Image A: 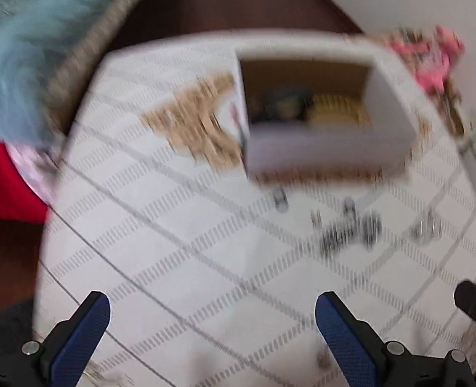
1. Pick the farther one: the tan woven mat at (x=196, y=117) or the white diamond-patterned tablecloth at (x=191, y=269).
The tan woven mat
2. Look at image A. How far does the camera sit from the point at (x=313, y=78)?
~29.4 cm
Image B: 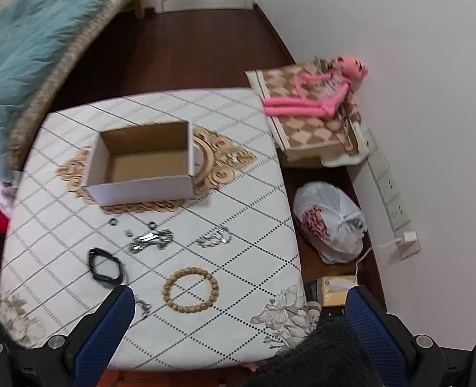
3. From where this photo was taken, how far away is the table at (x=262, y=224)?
~41.9 cm
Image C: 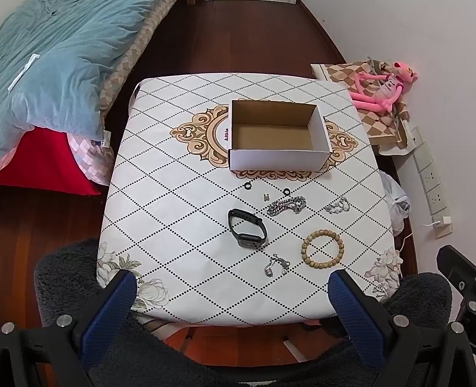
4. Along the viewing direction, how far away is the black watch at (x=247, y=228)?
~40.2 cm
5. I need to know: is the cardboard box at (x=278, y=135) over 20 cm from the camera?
Yes
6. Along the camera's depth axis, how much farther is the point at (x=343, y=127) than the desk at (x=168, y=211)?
~10.0 cm
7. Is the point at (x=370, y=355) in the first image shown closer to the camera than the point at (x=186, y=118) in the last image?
Yes
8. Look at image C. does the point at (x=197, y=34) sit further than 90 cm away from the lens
Yes
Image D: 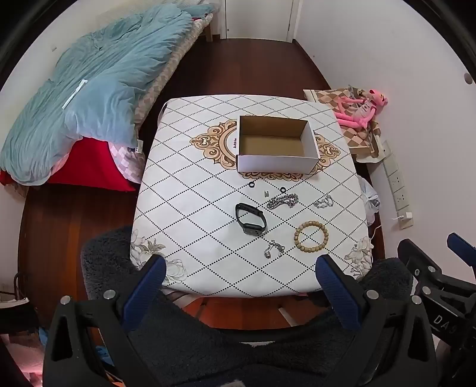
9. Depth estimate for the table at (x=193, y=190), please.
~41.2 cm
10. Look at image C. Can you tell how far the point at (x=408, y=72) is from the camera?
~66.5 cm
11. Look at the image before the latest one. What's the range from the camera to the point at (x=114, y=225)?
~39.2 cm
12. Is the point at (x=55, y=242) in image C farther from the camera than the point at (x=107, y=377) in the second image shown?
Yes
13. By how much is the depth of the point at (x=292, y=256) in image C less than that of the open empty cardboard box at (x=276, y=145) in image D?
7.4 cm
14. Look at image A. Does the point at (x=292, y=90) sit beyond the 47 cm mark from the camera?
No
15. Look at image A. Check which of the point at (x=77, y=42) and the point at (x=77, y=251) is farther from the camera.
The point at (x=77, y=42)
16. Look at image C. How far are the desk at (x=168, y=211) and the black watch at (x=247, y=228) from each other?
~14.5 cm
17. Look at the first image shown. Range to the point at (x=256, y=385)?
~17.8 cm
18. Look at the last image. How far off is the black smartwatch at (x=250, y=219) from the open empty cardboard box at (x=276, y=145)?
~21.2 cm
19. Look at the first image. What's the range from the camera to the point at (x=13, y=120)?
~28.6 cm
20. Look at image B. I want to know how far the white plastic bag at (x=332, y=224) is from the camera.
~73.1 cm
